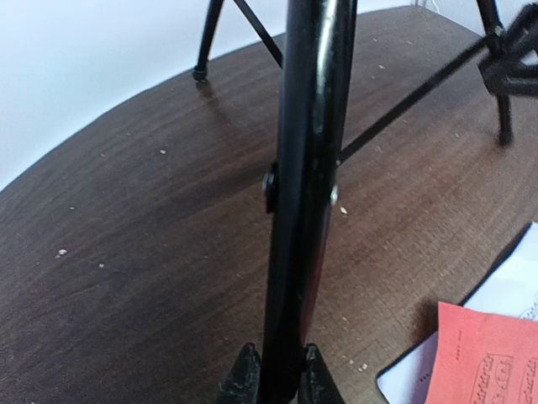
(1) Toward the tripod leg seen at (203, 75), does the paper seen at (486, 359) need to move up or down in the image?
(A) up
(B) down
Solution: A
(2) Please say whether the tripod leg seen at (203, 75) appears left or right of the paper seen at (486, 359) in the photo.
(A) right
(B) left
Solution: B
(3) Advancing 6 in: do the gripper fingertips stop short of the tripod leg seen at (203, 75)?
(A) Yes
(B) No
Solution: A
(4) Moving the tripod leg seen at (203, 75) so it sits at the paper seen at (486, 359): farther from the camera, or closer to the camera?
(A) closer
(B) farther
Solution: A
